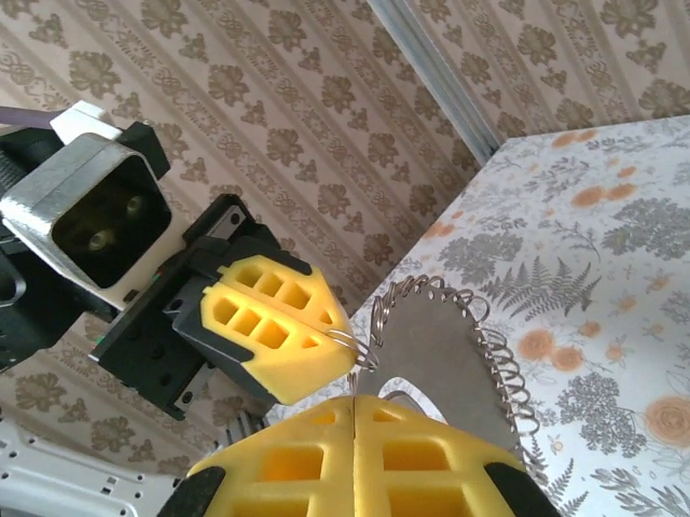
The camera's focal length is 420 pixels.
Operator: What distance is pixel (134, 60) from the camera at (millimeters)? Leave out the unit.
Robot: 643
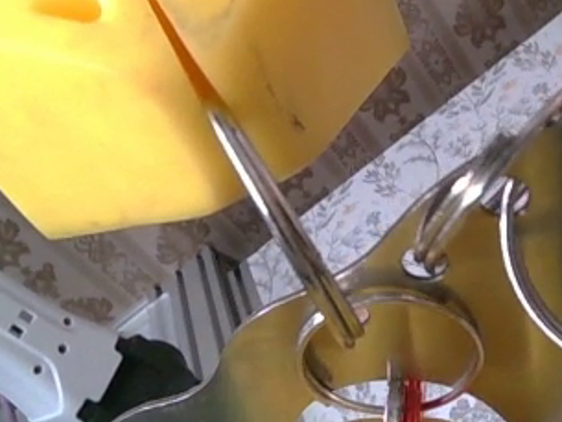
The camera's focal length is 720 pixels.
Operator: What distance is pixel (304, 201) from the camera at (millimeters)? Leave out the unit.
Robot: 846
